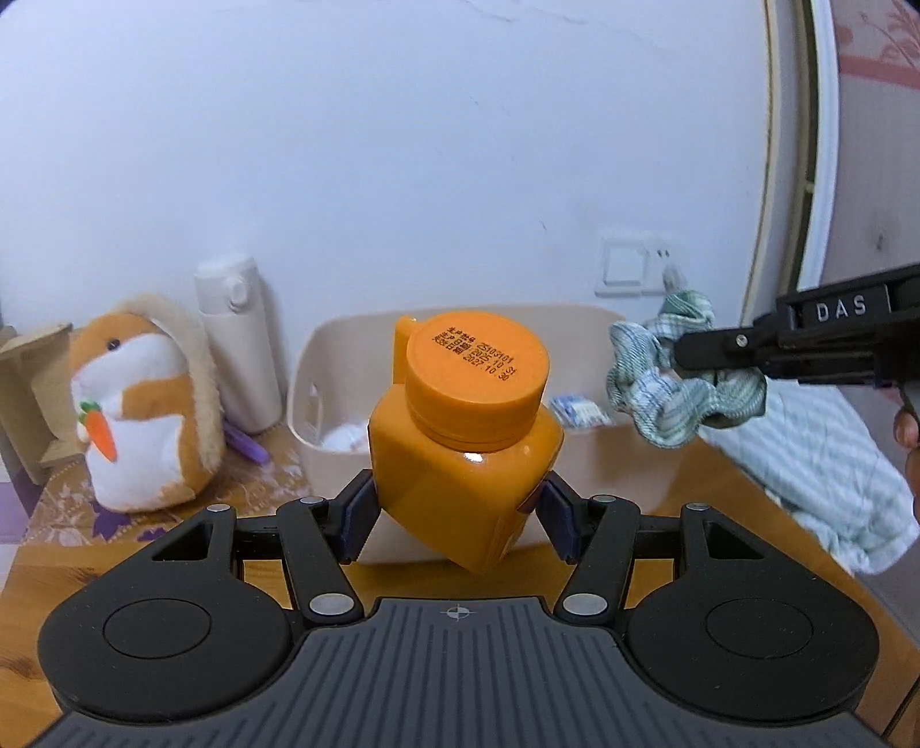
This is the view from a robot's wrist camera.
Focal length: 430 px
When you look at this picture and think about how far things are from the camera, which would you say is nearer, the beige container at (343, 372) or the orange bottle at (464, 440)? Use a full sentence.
Between the beige container at (343, 372) and the orange bottle at (464, 440), the one more in the foreground is the orange bottle.

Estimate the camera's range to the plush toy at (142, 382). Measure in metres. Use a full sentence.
Seen from the camera, the plush toy at (142, 382) lies at a depth of 0.262 metres.

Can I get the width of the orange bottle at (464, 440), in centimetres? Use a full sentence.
In reality, the orange bottle at (464, 440) is 5.0 centimetres wide.

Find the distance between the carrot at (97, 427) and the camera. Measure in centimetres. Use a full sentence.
The camera is separated from the carrot at (97, 427) by 24.0 centimetres.

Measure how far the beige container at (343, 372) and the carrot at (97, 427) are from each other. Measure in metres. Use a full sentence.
The carrot at (97, 427) lies at a distance from the beige container at (343, 372) of about 0.232 metres.

